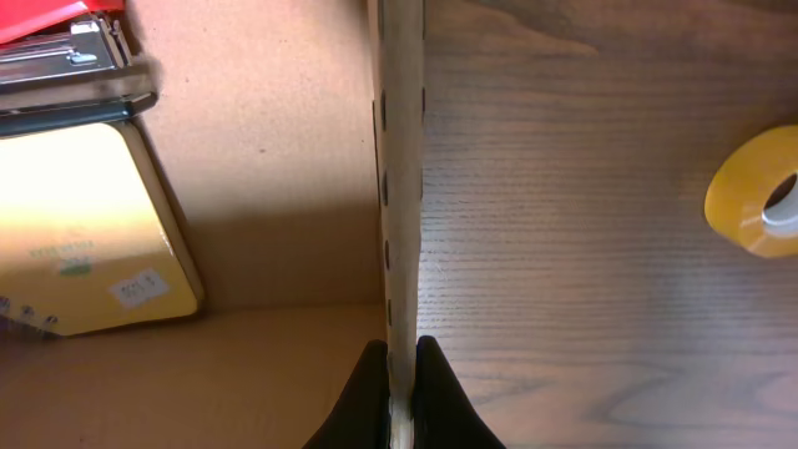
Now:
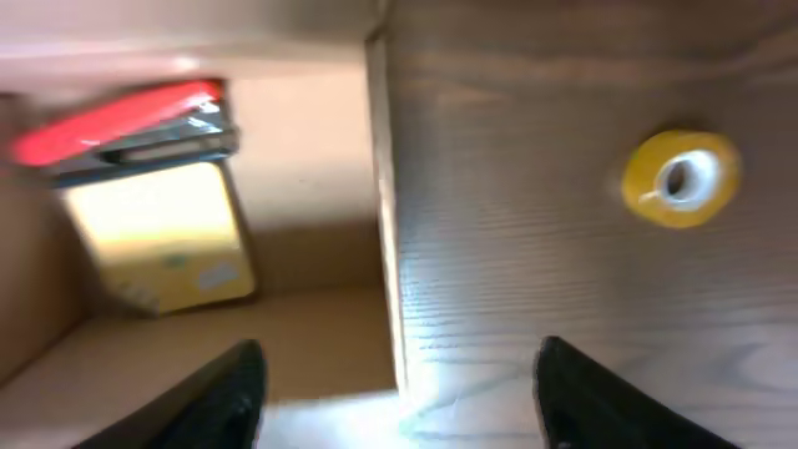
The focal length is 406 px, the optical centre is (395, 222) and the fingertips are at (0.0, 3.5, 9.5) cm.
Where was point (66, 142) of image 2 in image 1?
out of view
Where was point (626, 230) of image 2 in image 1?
[692, 245]
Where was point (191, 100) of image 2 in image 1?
[69, 13]
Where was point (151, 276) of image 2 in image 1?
[40, 287]
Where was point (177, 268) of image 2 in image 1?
[80, 276]
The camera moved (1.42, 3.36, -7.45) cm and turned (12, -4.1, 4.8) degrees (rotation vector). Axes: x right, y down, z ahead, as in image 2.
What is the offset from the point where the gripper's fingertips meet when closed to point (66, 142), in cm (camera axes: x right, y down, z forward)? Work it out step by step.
Match in image 1: out of view, so can't triangulate
Estimated depth ≈ 19.7 cm
Right of the camera ≈ -16.2 cm
Down from the camera ≈ -3.9 cm
From the fingertips = (right, down, depth) − fingertips = (-16.2, -3.9, 19.7) − (0.0, 3.5, 9.5) = (-16.2, -7.4, 10.2) cm
Would the fingertips close on that exact spot? no
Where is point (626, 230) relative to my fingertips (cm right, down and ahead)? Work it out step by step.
Match in image 1: (692, 245)
Lens distortion: small
With the camera's turn undone = (692, 245) rotated by (-12, 4.1, -4.8) degrees = (754, 308)
Shift in x = 754 − 626 = 128 px
Pixels from centre = 754 − 395 = 359 px
Depth = (focal length × move right − pixels from centre × move ahead) / shift = (406 × 1.42 − 359 × (-7.45)) / 128 = (576.52 − (-2674.55)) / 128 = 3251.07 / 128 = 25.4 cm
Right of the camera = (x − centre x) × depth / focal length = (626 − 395) × 25.4 / 406 = 14.5 cm
Down from the camera = (y − centre y) × depth / focal length = (230 − 222) × 25.4 / 406 = 0.5 cm
From the fingertips = (right, down, depth) − fingertips = (14.5, 0.5, 25.4) − (0.0, 3.5, 9.5) = (14.5, -3.0, 15.9) cm
Would the fingertips close on that exact spot? no
